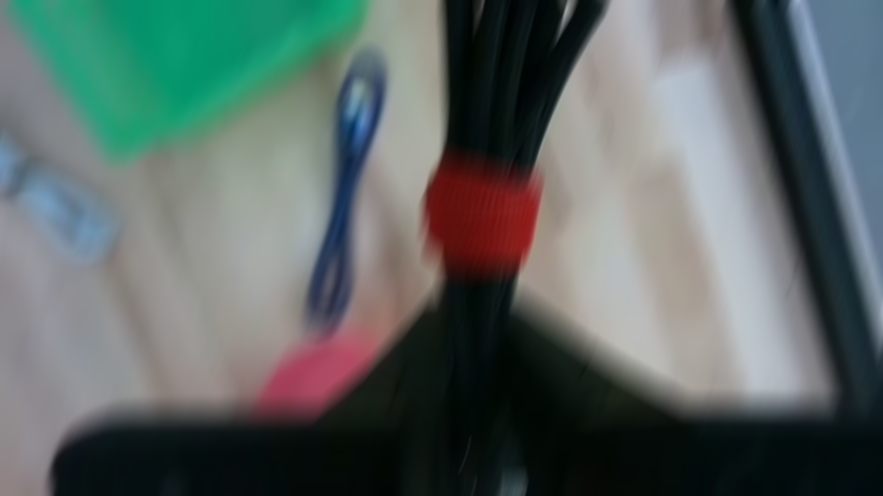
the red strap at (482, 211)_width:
2.1 cm
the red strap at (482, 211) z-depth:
8.0 cm
